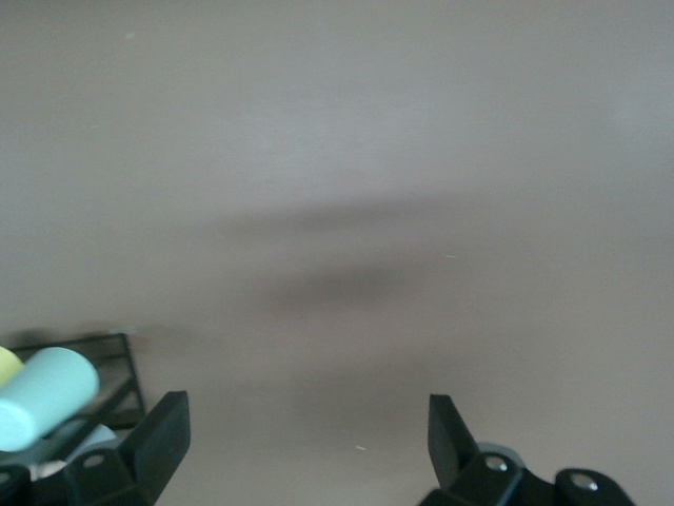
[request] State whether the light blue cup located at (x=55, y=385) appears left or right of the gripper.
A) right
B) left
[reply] B
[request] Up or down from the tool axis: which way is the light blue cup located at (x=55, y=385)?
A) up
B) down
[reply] B
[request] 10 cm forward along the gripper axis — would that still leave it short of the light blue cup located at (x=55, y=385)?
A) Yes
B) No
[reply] A
